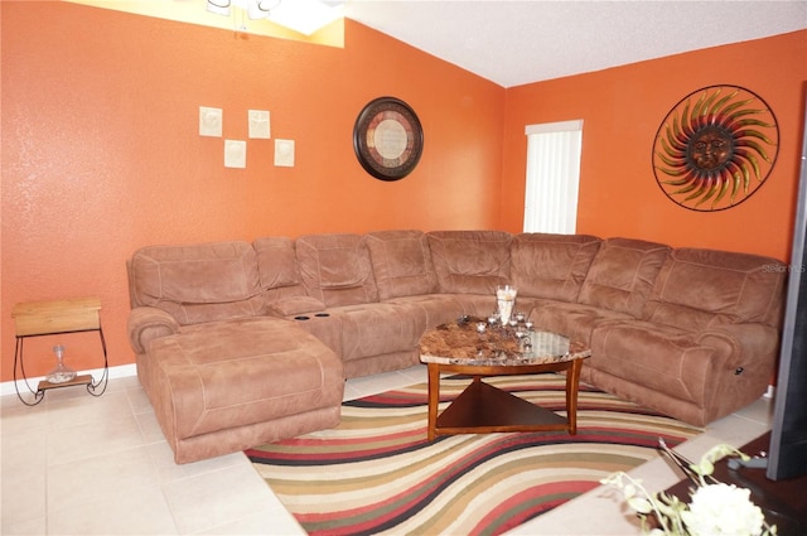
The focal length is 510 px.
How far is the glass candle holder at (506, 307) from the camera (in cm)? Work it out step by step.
Opposite edges: (506, 285), (506, 325)
Physical span ≈ 25.9 cm
Span in pixels = 325 - 285 = 40 px
Depth = focal length * physical span / span in pixels = 510 * 25.9 / 40 = 330.2 cm
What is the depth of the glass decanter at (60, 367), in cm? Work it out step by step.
Opposite edges: (59, 344), (59, 384)
Physical span ≈ 26.3 cm
Span in pixels = 384 - 344 = 40 px
Depth = focal length * physical span / span in pixels = 510 * 26.3 / 40 = 335.3 cm
